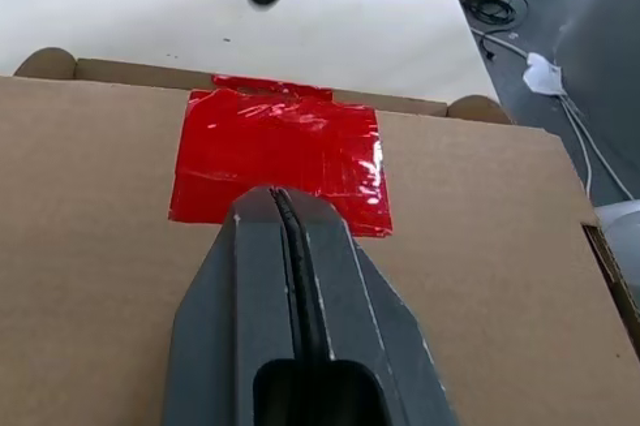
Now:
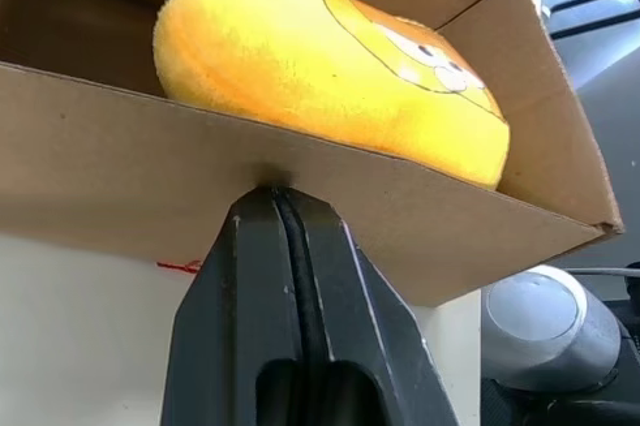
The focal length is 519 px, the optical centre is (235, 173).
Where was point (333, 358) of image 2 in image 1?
on the gripper
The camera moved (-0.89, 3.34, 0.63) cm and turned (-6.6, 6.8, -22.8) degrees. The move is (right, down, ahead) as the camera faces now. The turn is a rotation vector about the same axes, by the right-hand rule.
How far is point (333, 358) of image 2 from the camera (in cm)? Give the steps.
Same point in image 1: it moves with the camera, so can't triangulate
Depth by eye ~ 5.6 cm
